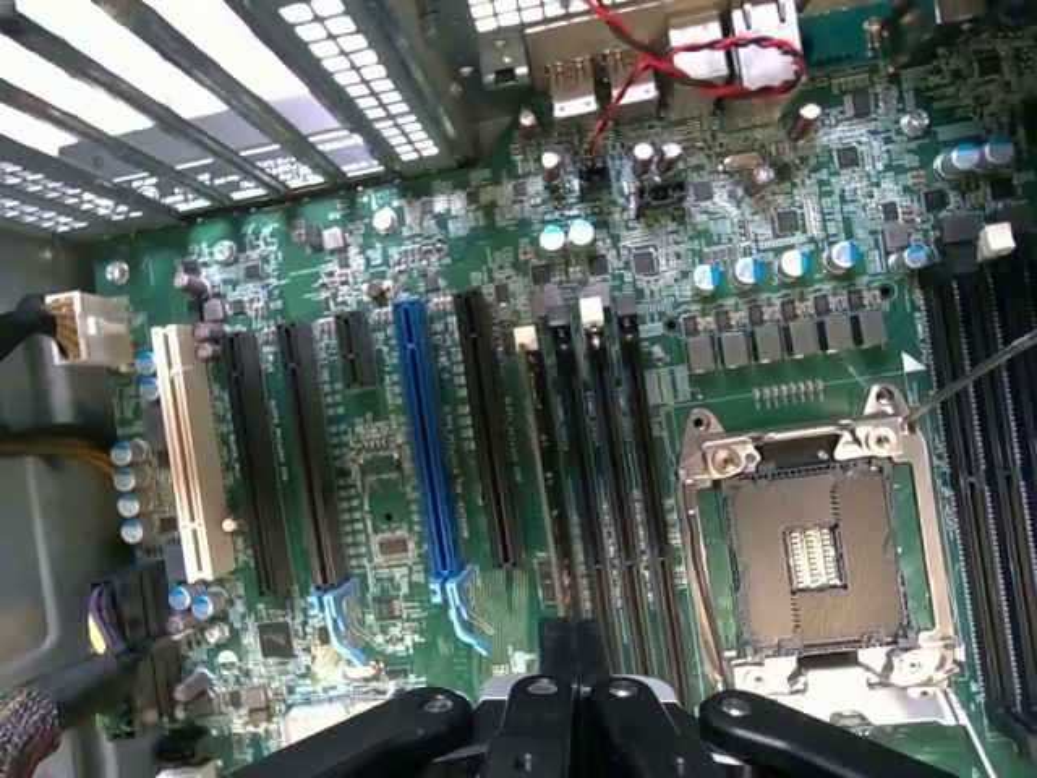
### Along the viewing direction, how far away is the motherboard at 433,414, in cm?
It's about 20.7 cm away.

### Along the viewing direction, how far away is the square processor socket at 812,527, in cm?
It's about 20.1 cm away.

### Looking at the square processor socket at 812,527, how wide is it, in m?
Probably around 0.048 m.

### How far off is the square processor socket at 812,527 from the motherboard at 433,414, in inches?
Somewhere around 5.0 in.

